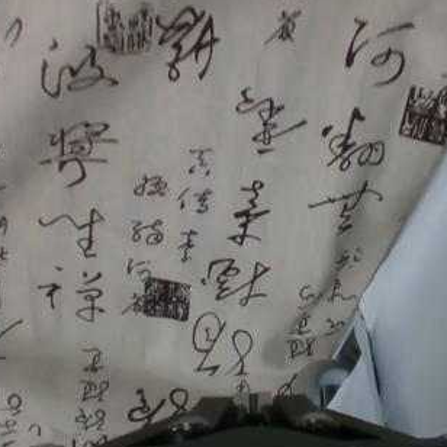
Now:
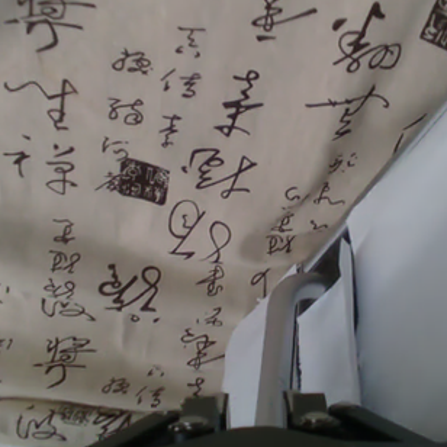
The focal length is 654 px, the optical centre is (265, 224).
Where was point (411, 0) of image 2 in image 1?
[385, 103]
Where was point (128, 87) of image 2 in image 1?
[148, 209]
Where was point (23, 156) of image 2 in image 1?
[55, 287]
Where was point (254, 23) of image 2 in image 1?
[254, 139]
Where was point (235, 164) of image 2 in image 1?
[250, 271]
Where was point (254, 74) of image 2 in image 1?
[259, 184]
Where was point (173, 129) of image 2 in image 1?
[190, 244]
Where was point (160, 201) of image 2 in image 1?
[183, 317]
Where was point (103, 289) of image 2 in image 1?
[133, 415]
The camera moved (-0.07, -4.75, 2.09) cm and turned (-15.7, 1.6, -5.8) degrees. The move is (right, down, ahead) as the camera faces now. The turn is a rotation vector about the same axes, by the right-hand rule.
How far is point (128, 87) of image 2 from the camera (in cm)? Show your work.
In image 1: (148, 209)
Lens distortion: small
Without the rotation = (148, 209) rotated by (15.7, -1.6, 5.8) degrees = (135, 10)
Parallax in y = 10 - 87 = -77 px
Pixels from centre = 10 - 224 = -214 px
Depth = (focal length × move down - pixels from centre × move ahead) / parallax = (654 × (-4.75) - (-214) × 2.09) / (-77) = (-3106.5 - (-447.26)) / (-77) = -2659.24 / (-77) = 34.5 cm
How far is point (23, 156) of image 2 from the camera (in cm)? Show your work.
In image 1: (55, 287)
Lens distortion: small
Without the rotation = (55, 287) rotated by (15.7, -1.6, 5.8) degrees = (35, 83)
Parallax in y = 83 - 156 = -73 px
Pixels from centre = 83 - 224 = -141 px
Depth = (focal length × move down - pixels from centre × move ahead) / parallax = (654 × (-4.75) - (-141) × 2.09) / (-73) = (-3106.5 - (-294.69)) / (-73) = -2811.81 / (-73) = 38.5 cm
